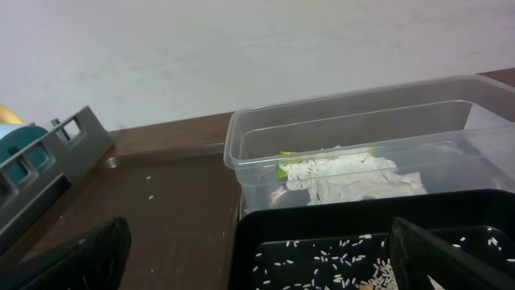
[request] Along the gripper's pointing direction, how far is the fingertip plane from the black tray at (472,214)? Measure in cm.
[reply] 13.7 centimetres
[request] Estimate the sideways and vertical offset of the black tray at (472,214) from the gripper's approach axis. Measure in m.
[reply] Right: 0.218 metres / down: 0.101 metres
